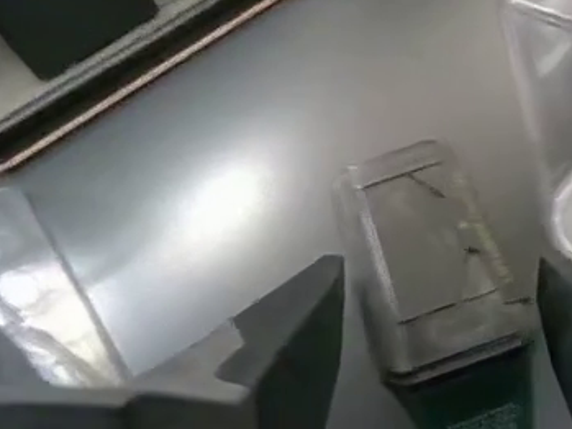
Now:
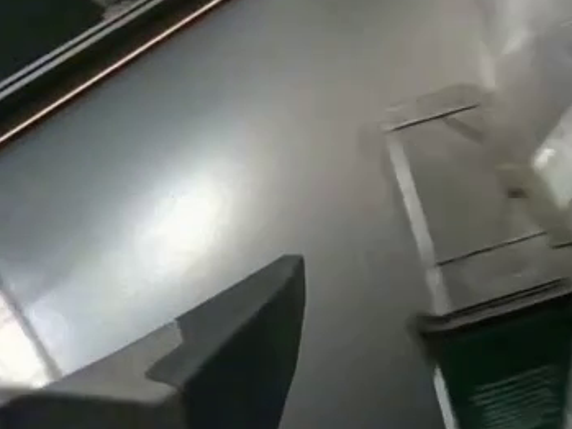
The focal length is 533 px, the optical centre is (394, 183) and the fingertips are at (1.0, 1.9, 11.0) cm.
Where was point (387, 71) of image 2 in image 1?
[427, 83]
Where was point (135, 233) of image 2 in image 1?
[185, 225]
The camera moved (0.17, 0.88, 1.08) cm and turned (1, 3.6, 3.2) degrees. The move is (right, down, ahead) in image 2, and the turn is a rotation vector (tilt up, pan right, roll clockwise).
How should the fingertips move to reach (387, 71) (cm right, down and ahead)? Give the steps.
In image 1: (427, 83)
Lens distortion: small
Corrected for the turn = (427, 83) rotated by (-1, -3.6, -3.2) degrees = (388, 92)
Disparity in y = 92 − 71 = 21 px
Pixels from centre = 92 − 183 = -91 px
Depth = (focal length × move down − pixels from centre × move ahead) / disparity = (533 × 0.88 − (-91) × 1.08) / 21 = (469.04 − (-98.28)) / 21 = 567.32 / 21 = 27.0 cm
Right of the camera = (x − centre x) × depth / focal length = (387 − 394) × 27.0 / 533 = -0.4 cm
Down from the camera = (y − centre y) × depth / focal length = (71 − 183) × 27.0 / 533 = -5.7 cm
From the fingertips = (right, down, depth) − fingertips = (-0.4, -5.7, 27.0) − (1.0, 1.9, 11.0) = (-1.4, -7.6, 16.0) cm
Is that point where the fingertips would close? no
